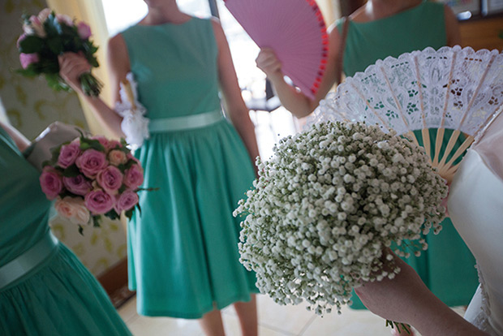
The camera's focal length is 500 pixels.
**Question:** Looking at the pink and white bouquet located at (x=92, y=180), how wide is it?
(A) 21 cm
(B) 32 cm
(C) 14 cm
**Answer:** (A) 21 cm

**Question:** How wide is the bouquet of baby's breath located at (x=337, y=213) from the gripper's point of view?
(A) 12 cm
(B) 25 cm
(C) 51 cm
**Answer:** (B) 25 cm

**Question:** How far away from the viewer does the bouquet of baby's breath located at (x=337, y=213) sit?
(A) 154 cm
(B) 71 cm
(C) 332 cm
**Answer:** (B) 71 cm

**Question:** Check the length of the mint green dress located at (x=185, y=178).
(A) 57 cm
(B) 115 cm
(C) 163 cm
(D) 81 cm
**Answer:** (D) 81 cm

